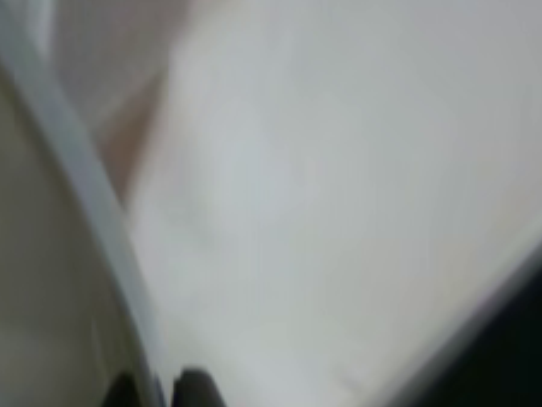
(1) Check the photo: how much farther is the surface at x=210, y=167 than the surface at x=521, y=46? Measure in mm.
Solution: 241 mm
(2) Which is farther away in this picture, the surface at x=463, y=278 or the surface at x=533, y=44?
Solution: the surface at x=463, y=278
(3) Guess how far the surface at x=295, y=244 is from the lens. Measure in mm.
Solution: 872 mm
(4) Estimate the camera's range to the surface at x=336, y=160. Measure in mm.
Solution: 767 mm
(5) What's the range from the camera to the surface at x=201, y=20? Measure in mm.
Solution: 732 mm
